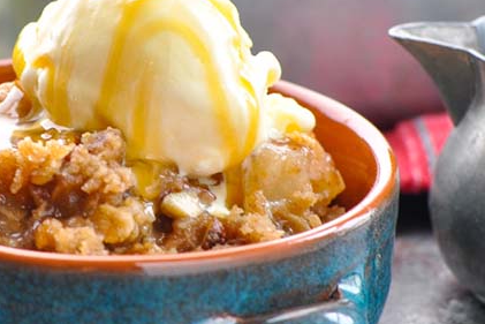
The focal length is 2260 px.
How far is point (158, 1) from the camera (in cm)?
49.2
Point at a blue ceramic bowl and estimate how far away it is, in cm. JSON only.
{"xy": [97, 302], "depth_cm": 45.6}
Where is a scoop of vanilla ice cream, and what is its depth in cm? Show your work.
Position in the image: (154, 67)
Edge pixels: (30, 23), (309, 129)
Apparent span = √((309 - 30)² + (129 - 23)²) = 298 px
Physical span ≈ 6.5 cm
Distance = focal length · physical span / apparent span = 2260 · 6.5 / 298 = 49.3 cm
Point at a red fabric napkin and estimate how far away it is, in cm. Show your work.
Position in the image: (418, 149)
Edge pixels: (406, 193), (429, 115)
Apparent span = √((429 - 406)² + (193 - 115)²) = 81 px
Physical span ≈ 2.2 cm
Distance = focal length · physical span / apparent span = 2260 · 2.2 / 81 = 61.4 cm
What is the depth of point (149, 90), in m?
0.49
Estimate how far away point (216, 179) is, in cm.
49.5
